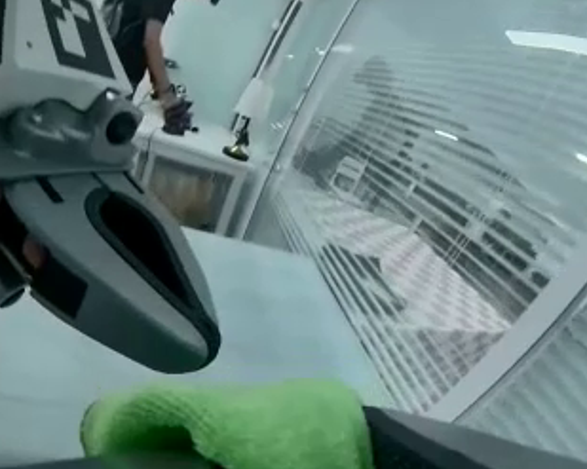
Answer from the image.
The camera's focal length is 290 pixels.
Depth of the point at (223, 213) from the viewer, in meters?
1.51

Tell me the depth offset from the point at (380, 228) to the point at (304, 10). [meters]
1.11

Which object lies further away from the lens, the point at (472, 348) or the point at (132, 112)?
point at (472, 348)

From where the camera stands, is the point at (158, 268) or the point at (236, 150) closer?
point at (158, 268)

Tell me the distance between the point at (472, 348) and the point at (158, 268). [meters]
0.35

